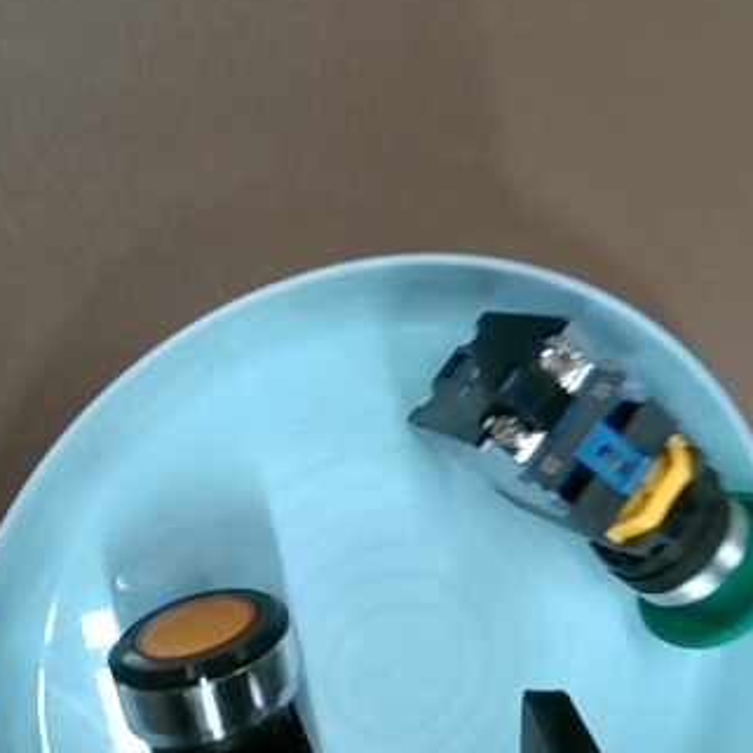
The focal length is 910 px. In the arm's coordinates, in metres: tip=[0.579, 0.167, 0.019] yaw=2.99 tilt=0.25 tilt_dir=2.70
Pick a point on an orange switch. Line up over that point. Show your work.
Orange switch: pixel (224, 714)
Where the gripper would land: (257, 712)
Error right in the image: about -0.006 m
Error up in the image: about 0.002 m
Image right, in the arm's axes = (cos(yaw), sin(yaw)) = (cos(2.99), sin(2.99)) = (-0.989, 0.151)
Image up, in the arm's axes = (-sin(yaw), cos(yaw)) = (-0.151, -0.989)
Move = error right * image right + error up * image up = -0.006 * (-0.989, 0.151) + 0.002 * (-0.151, -0.989) = (0.006, -0.003) m
Target = tip + move = (0.579, 0.167) + (0.006, -0.003) = (0.585, 0.164) m
Distance to move = sqrt(0.006^2 + (-0.003)^2) = 0.007 m
Lined up before the move (within 0.02 m)? 0.007 < 0.02, so yes
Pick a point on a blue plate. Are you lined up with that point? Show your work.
Blue plate: pixel (357, 479)
Where the gripper would land: (257, 712)
Error right in the image: about 0.028 m
Error up in the image: about 0.033 m
Image right, in the arm's axes = (cos(yaw), sin(yaw)) = (cos(2.99), sin(2.99)) = (-0.989, 0.151)
Image up, in the arm's axes = (-sin(yaw), cos(yaw)) = (-0.151, -0.989)
Move = error right * image right + error up * image up = 0.028 * (-0.989, 0.151) + 0.033 * (-0.151, -0.989) = (-0.033, -0.028) m
Target = tip + move = (0.579, 0.167) + (-0.033, -0.028) = (0.546, 0.139) m
Distance to move = sqrt((-0.033)^2 + (-0.028)^2) = 0.043 m
Lined up (within 0.02 m)? 0.043 >= 0.02, so no
